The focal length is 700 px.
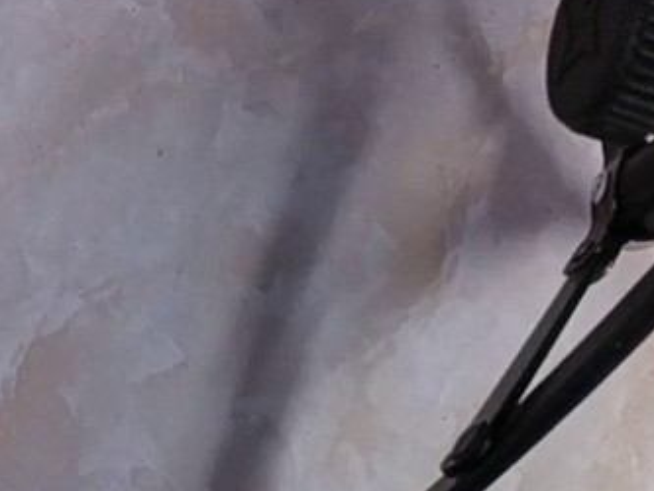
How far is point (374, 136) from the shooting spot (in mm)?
130

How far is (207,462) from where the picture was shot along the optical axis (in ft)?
0.386

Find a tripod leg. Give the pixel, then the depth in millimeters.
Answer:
(501, 446), 82 millimeters

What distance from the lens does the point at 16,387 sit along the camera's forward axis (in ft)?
0.393

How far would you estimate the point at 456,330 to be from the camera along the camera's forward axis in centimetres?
12.3

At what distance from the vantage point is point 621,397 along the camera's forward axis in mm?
121

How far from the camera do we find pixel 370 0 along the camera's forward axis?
136 mm

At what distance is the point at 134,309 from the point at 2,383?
0.030m

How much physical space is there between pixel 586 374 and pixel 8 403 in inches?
3.99

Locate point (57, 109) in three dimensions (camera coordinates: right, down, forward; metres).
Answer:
(-0.054, -0.028, 0.131)

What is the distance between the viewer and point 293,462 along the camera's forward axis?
0.118 metres

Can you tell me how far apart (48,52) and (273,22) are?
0.047m

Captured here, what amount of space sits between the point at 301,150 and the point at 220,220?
20 millimetres

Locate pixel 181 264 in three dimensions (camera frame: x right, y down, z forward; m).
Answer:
(-0.026, 0.003, 0.125)

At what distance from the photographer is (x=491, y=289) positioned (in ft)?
0.408
